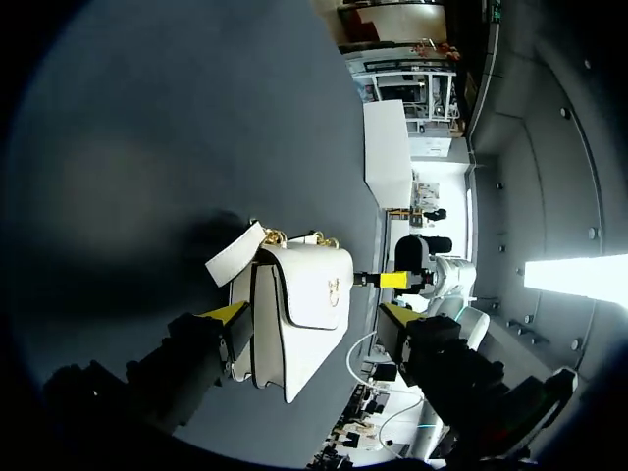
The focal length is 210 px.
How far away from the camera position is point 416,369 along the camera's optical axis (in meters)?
0.062

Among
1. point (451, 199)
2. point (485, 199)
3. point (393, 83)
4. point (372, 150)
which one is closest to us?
point (372, 150)

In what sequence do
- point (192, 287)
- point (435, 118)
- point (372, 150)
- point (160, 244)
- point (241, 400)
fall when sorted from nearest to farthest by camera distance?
point (160, 244)
point (192, 287)
point (241, 400)
point (372, 150)
point (435, 118)

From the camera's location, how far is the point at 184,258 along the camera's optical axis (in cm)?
12.7

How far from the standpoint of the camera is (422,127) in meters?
3.628

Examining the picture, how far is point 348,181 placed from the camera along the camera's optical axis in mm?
479

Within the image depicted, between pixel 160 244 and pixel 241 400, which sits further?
pixel 241 400

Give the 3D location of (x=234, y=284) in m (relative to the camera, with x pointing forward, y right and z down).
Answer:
(0.163, -0.067, 0.042)

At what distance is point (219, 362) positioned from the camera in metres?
0.066

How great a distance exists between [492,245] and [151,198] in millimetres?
5409

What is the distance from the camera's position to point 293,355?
0.155m

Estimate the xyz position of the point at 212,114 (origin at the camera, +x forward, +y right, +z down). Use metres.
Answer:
(0.135, -0.083, -0.098)

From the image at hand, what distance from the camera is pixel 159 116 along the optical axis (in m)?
0.094

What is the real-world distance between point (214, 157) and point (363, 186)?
1.759 ft

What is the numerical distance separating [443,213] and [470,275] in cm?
514.0

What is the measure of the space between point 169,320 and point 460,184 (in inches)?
245.70

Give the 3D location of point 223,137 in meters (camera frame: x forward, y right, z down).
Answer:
(0.151, -0.076, -0.081)

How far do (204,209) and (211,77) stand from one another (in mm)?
117

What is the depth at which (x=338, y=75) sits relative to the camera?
40.8 cm

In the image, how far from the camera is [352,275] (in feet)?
1.060

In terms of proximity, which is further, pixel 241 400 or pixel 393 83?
pixel 393 83

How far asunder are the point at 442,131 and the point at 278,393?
504.3 centimetres

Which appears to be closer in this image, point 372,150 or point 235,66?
point 235,66
